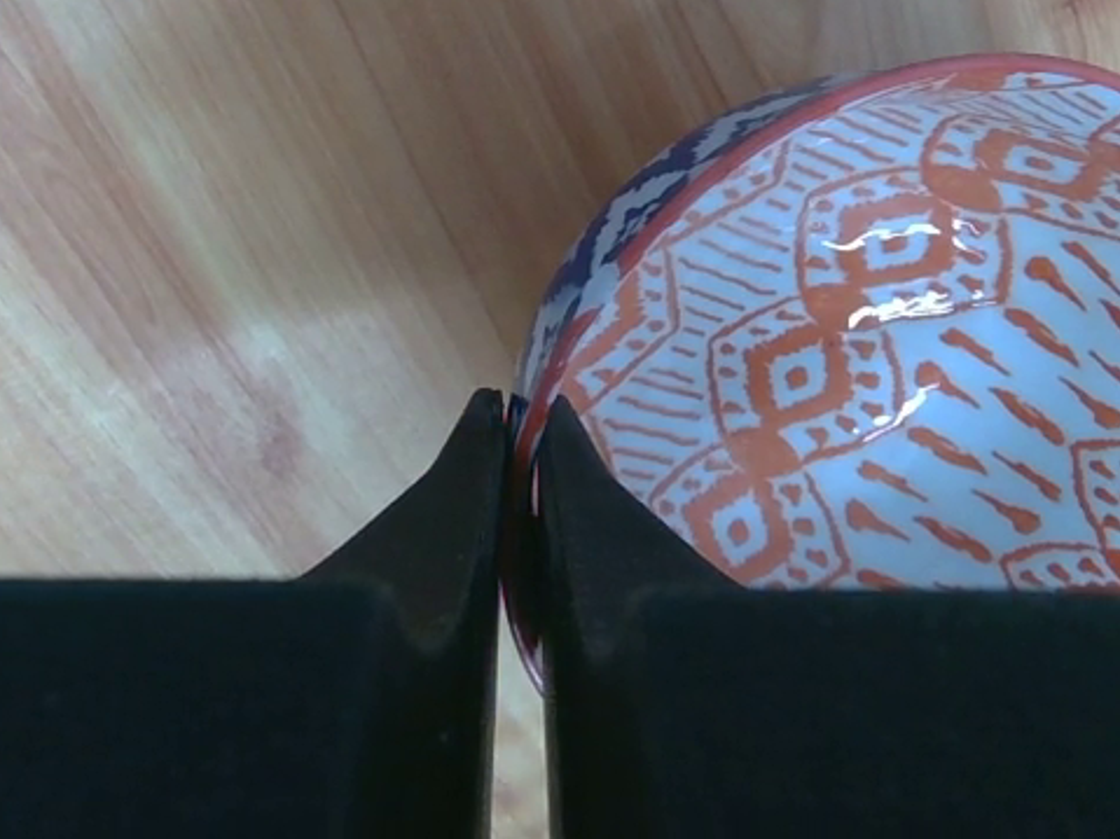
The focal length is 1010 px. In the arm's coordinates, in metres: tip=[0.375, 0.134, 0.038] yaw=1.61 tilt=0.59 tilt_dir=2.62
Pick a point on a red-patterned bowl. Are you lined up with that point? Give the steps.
Red-patterned bowl: at (920, 314)
Spot straight below the gripper: (468, 339)
Gap right in the image ≈ 0.072 m
Gap up in the image ≈ 0.006 m
Image right, in the arm's axes = (cos(yaw), sin(yaw)) = (cos(1.61), sin(1.61)) = (-0.039, 0.999)
Image up, in the arm's axes = (-sin(yaw), cos(yaw)) = (-0.999, -0.039)
Move = gap right · image right + gap up · image up = 0.072 · (-0.039, 0.999) + 0.006 · (-0.999, -0.039) = (-0.009, 0.072) m
Goal = tip + move = (0.375, 0.134) + (-0.009, 0.072) = (0.366, 0.206) m
Length of the move = √((-0.009)² + 0.072²) = 0.073 m
Lined up (within 0.02 m)? 0.073 ≥ 0.02, so no
